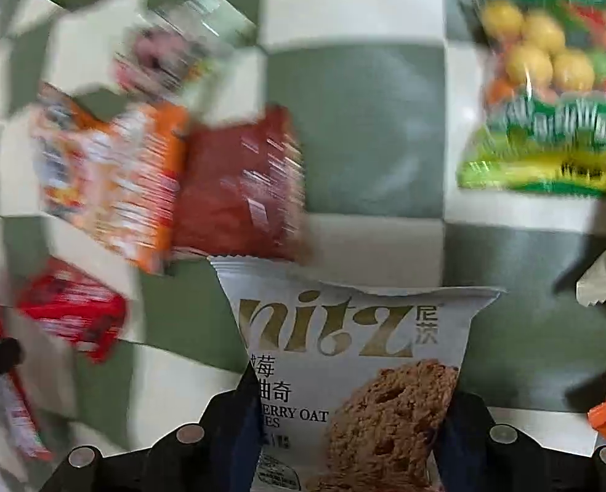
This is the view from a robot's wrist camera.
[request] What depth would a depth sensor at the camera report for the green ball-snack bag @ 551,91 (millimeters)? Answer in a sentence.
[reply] Its depth is about 88 mm.
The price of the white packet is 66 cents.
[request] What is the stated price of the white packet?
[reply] The stated price of the white packet is 66 cents.
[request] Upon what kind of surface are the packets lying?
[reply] A green and white checkered surface
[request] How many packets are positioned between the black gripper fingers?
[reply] There is one packet between the gripper fingers.
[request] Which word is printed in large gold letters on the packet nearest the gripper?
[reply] Nitz
